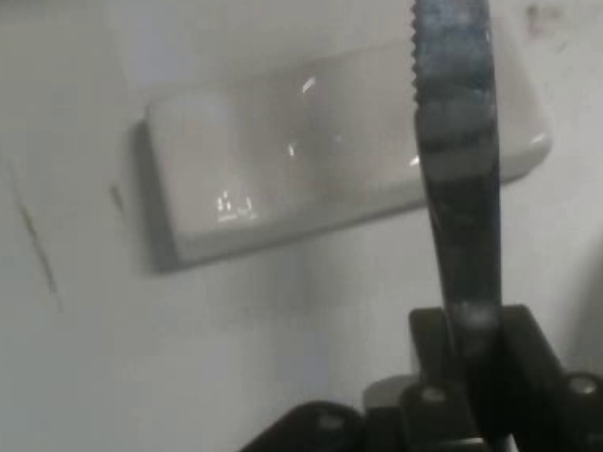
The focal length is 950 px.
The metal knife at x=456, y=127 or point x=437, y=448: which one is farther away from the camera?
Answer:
the metal knife at x=456, y=127
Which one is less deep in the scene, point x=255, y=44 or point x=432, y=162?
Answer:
point x=432, y=162
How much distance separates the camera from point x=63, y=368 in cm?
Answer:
about 25.1 cm
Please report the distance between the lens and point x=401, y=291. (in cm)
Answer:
about 26.2 cm
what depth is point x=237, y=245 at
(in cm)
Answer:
about 25.2 cm
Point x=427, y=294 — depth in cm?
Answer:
about 26.2 cm
